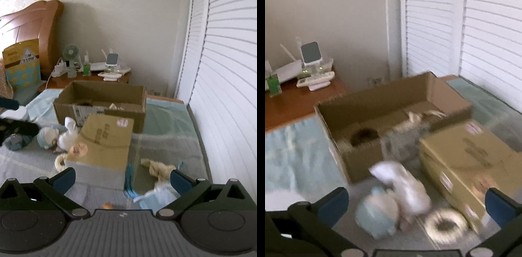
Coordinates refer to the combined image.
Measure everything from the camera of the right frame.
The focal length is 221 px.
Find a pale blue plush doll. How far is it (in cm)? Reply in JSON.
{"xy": [377, 216], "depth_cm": 21.9}
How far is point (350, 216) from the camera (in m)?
0.262
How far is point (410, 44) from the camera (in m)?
0.909
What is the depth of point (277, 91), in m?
0.639
